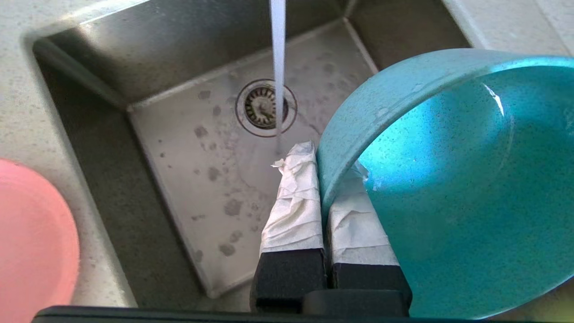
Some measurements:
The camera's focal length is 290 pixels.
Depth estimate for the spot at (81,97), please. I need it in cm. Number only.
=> 38.2
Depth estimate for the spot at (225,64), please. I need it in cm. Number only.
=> 54.7
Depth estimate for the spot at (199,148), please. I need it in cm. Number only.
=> 52.8
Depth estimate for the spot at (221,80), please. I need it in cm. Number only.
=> 55.2
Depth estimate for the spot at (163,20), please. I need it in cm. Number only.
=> 39.5
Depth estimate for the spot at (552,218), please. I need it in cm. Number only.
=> 15.0
